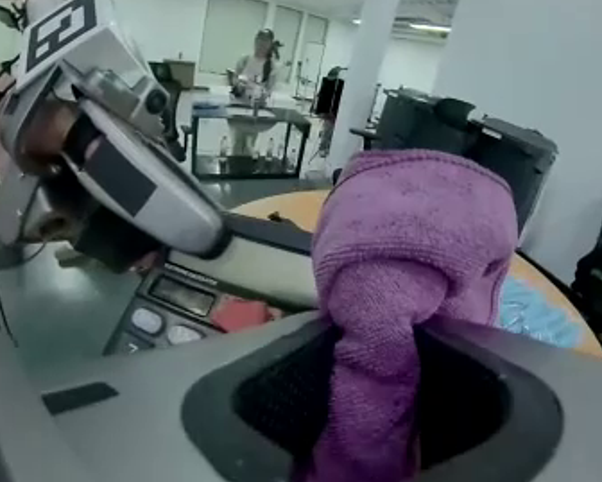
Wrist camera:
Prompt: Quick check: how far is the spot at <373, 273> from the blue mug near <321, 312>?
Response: I don't see the blue mug anywhere in the frame.

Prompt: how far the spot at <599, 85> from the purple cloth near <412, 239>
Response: Roughly 225.1cm in a straight line.

